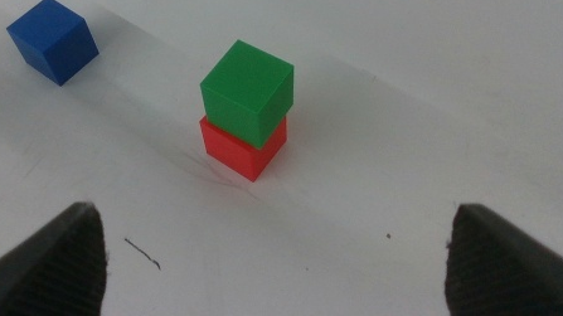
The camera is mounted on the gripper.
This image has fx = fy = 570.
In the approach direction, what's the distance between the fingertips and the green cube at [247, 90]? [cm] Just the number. 27.8
